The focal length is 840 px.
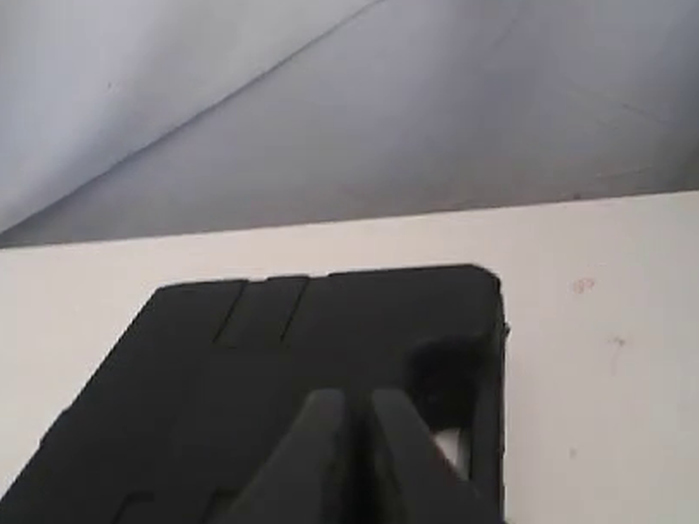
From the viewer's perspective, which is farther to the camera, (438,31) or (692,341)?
(438,31)

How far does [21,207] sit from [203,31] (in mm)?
328

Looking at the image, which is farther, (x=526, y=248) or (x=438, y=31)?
(x=438, y=31)

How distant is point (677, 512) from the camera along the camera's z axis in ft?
1.254

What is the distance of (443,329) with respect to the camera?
17.33 inches

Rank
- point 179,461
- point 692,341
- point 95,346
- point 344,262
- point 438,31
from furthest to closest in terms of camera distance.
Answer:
point 438,31 → point 344,262 → point 95,346 → point 692,341 → point 179,461

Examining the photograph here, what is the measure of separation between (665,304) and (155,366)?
1.019 ft

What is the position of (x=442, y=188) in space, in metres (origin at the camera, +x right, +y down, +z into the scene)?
(0.106, -0.084, 0.964)

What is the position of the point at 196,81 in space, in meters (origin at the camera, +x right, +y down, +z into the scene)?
(-0.166, -0.195, 0.916)

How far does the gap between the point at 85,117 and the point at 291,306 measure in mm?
565

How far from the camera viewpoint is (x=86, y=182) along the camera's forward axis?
0.990 metres

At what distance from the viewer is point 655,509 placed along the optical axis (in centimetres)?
38.6

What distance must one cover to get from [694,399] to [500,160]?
0.525m

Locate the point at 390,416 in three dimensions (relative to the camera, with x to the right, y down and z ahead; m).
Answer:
(0.005, 0.020, 0.107)

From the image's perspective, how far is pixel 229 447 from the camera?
1.246 ft

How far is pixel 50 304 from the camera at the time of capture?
2.106 feet

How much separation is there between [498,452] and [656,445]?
95 mm

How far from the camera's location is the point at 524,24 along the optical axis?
0.860m

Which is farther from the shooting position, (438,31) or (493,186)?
(493,186)

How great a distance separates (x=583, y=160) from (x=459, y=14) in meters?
0.212

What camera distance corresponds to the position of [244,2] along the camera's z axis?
0.866 meters

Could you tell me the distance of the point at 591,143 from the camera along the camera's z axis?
917mm

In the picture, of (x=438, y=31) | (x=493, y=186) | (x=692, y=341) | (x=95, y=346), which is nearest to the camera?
(x=692, y=341)
